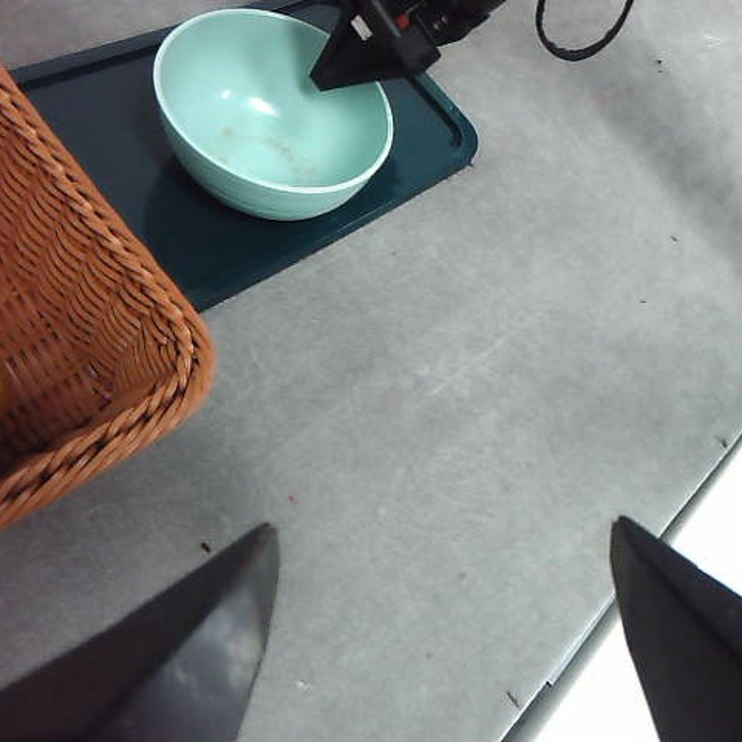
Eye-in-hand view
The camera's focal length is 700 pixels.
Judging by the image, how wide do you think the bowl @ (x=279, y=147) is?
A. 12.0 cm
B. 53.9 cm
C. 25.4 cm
A. 12.0 cm
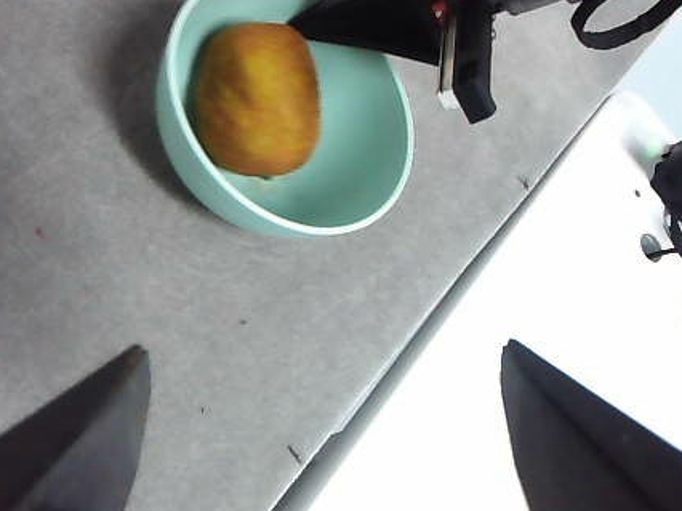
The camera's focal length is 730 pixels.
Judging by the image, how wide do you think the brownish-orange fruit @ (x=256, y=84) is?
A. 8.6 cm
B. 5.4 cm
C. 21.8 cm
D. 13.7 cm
B. 5.4 cm
